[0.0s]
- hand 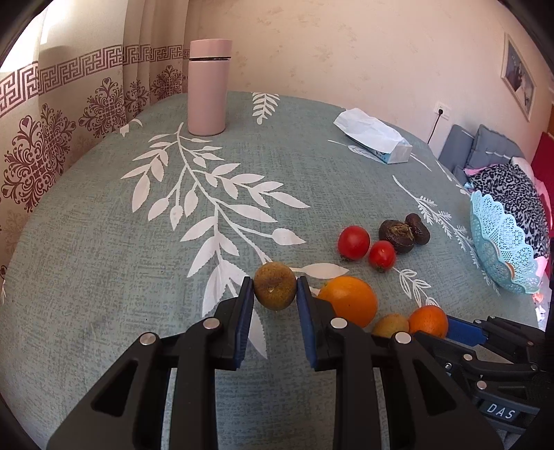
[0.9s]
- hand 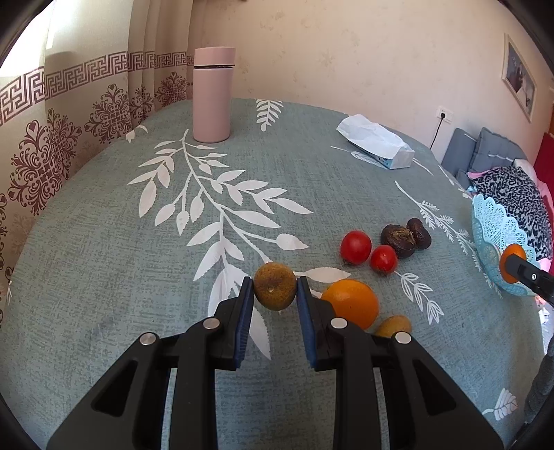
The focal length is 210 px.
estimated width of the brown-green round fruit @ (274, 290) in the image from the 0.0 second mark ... 23 mm
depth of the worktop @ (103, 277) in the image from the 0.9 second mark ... 124 mm
